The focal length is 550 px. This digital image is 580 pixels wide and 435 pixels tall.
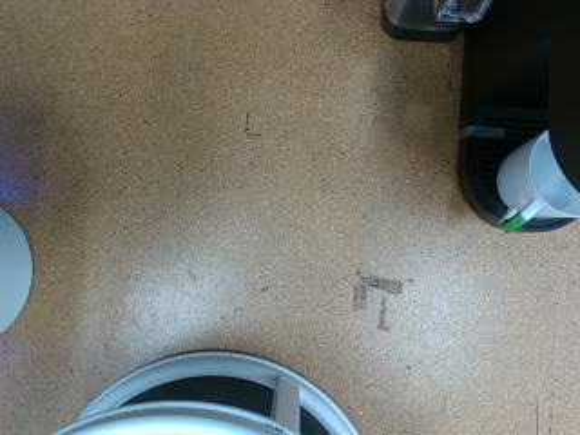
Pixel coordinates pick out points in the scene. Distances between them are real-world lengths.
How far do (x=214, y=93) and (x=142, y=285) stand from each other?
19.2cm

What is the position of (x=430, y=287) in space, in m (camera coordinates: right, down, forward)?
(0.121, 0.065, 0.514)

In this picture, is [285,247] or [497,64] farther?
[285,247]

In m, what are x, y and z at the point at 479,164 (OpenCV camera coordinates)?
(0.159, -0.047, 0.490)

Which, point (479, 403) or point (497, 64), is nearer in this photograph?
point (497, 64)

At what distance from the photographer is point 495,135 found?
0.49 m

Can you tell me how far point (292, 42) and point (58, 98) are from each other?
226mm

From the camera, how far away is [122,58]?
1.732ft

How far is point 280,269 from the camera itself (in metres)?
0.52

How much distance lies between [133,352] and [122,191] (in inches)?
5.89

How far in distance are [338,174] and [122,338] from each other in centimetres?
25.0

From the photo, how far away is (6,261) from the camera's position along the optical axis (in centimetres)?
48.5

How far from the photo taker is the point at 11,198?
522mm

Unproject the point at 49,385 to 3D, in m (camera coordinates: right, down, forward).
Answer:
(-0.229, 0.154, 0.513)

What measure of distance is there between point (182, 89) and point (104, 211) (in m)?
0.14

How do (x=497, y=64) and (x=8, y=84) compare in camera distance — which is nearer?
(x=497, y=64)

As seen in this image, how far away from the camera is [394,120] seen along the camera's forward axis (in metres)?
0.52

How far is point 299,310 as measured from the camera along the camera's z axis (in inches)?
20.22

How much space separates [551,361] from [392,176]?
222mm

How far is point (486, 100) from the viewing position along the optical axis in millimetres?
478

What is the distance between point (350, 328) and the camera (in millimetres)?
512
